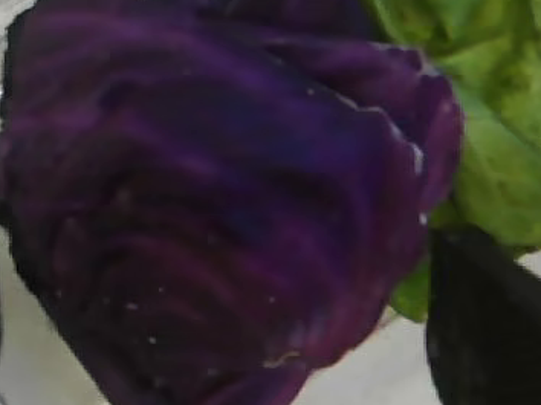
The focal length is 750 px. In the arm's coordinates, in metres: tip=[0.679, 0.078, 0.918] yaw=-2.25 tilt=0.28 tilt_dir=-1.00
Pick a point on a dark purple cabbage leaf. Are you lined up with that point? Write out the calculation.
Dark purple cabbage leaf: pixel (216, 182)
Going straight down, the gripper lands at: (199, 234)
Error right in the image ≈ 0.004 m
Error up in the image ≈ 0.011 m
Image right, in the arm's axes = (cos(yaw), sin(yaw)) = (cos(-2.25), sin(-2.25)) = (-0.628, -0.778)
Image up, in the arm's axes = (-sin(yaw), cos(yaw)) = (0.778, -0.628)
Move = error right × image right + error up × image up = 0.004 × (-0.628, -0.778) + 0.011 × (0.778, -0.628) = (0.006, -0.010) m
New position = tip + move = (0.679, 0.078) + (0.006, -0.010) = (0.685, 0.068) m
Distance to move = √(0.006² + (-0.010)²) = 0.012 m
Lined up (within 0.02 m)? 0.012 < 0.02, so yes
